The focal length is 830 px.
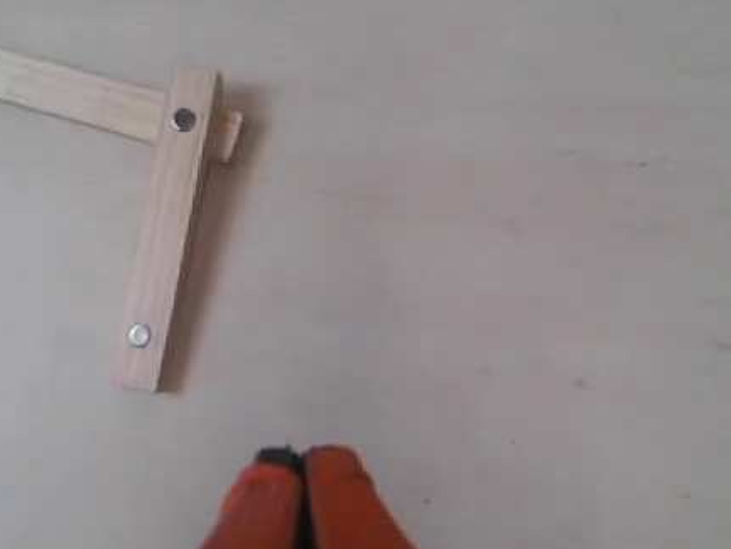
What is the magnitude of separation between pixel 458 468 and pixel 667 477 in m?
0.061

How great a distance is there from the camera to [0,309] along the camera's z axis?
290 mm

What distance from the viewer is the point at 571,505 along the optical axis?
0.258 m

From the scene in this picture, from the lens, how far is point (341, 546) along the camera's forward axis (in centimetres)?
8.8

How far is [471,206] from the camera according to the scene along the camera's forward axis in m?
0.277

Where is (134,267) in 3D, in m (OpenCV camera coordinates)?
(-0.078, -0.002, 0.276)

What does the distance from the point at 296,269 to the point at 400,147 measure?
0.054 meters

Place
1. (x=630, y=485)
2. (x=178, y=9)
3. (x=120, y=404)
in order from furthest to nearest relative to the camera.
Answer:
(x=178, y=9)
(x=120, y=404)
(x=630, y=485)

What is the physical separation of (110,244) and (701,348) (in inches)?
7.73

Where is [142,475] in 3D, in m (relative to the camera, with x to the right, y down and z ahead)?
(-0.075, 0.067, 0.274)

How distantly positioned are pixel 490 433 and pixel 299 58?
143 millimetres

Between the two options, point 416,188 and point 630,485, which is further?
point 416,188

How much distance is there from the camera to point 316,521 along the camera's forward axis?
95 millimetres

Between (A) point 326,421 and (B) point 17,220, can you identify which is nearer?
(A) point 326,421

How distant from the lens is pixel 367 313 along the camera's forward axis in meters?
0.275

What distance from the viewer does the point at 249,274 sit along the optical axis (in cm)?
28.2

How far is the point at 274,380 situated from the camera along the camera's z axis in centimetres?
27.5

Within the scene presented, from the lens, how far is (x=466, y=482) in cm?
26.2

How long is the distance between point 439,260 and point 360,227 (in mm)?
29

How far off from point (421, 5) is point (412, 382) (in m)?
0.128

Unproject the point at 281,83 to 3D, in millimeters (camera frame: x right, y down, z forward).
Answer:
(-30, -67, 291)

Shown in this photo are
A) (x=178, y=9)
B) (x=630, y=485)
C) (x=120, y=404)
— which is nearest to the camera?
(x=630, y=485)

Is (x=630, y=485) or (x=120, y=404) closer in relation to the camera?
(x=630, y=485)
